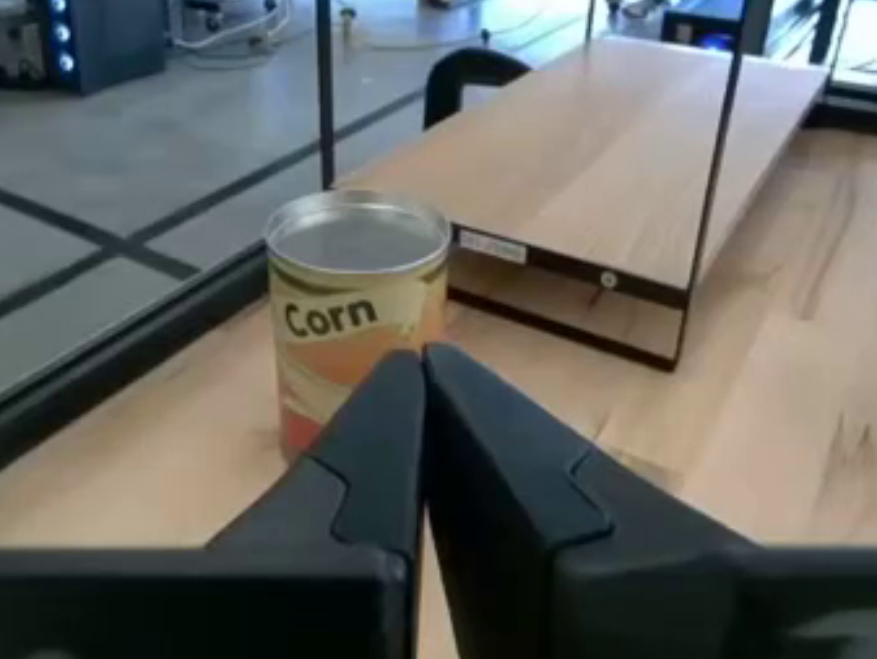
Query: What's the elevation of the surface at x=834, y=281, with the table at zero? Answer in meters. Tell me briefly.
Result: Relative to the table, the height of the surface at x=834, y=281 is 0.000 m.
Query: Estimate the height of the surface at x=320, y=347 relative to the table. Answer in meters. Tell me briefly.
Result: The surface at x=320, y=347 is 0.069 m above the table.
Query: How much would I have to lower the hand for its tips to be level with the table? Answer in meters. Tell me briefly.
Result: The fingertips are 0.178 m off the table.
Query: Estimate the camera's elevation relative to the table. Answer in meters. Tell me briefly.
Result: The lens's height over the table is 0.248 m.
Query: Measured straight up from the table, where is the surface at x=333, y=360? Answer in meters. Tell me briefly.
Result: Relative to the table, the height of the surface at x=333, y=360 is 0.064 m.
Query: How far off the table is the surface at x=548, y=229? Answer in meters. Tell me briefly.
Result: The surface at x=548, y=229 is 0.042 m above the table.
